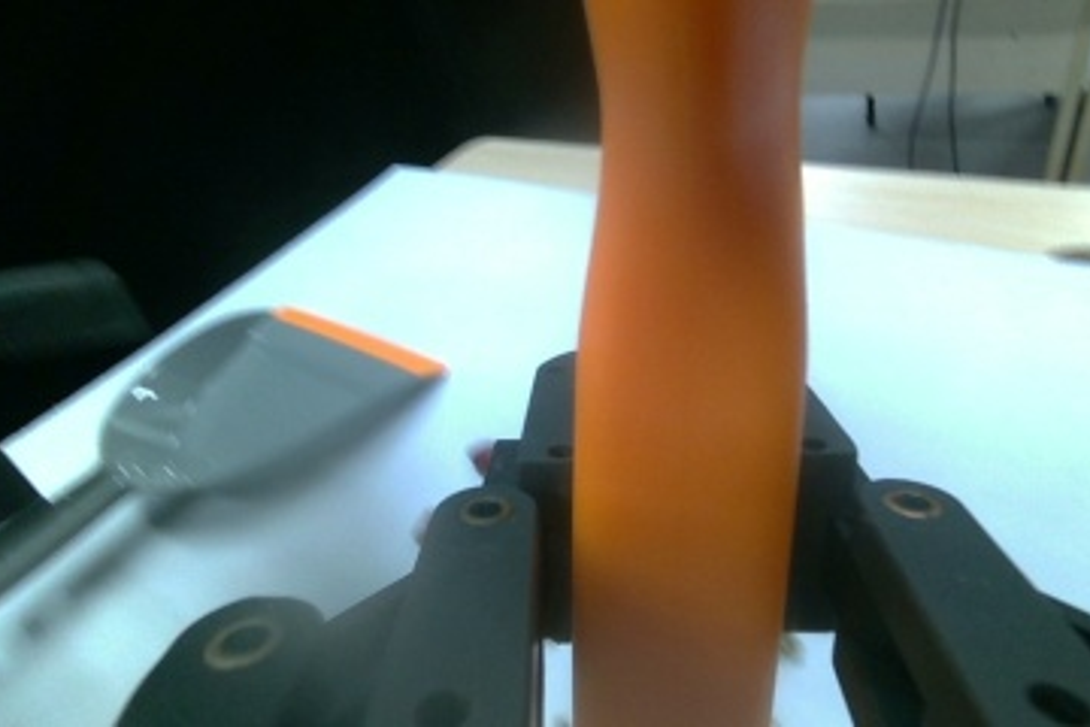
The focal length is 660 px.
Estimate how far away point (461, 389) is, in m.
0.368
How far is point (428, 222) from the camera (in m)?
0.527
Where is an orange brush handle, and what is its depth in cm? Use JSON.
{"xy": [691, 352], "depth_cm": 6.7}
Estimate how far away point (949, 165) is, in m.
1.436
